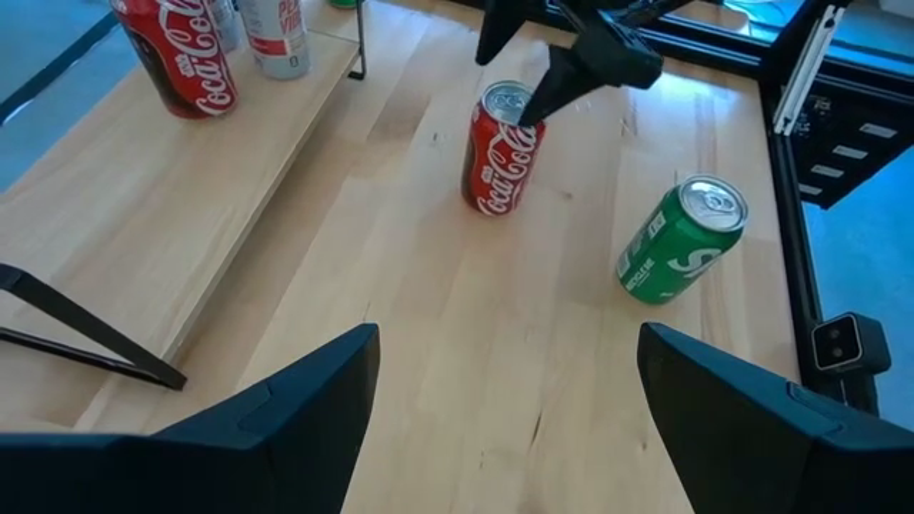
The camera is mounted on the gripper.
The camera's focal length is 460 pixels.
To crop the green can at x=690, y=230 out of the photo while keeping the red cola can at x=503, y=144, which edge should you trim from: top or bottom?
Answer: Bottom.
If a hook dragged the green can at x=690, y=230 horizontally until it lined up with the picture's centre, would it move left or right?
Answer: Left.
